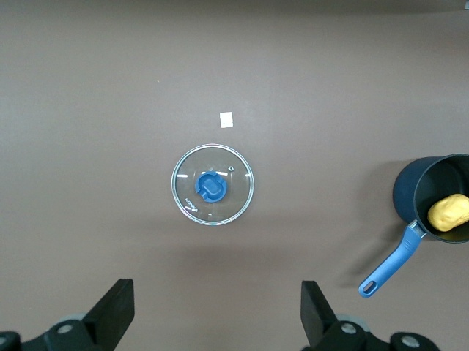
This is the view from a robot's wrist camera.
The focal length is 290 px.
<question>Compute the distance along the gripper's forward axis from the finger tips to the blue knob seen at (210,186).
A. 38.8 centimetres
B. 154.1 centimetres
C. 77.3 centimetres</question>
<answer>A.</answer>
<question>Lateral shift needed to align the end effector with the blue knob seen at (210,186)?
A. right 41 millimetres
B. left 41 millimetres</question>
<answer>B.</answer>
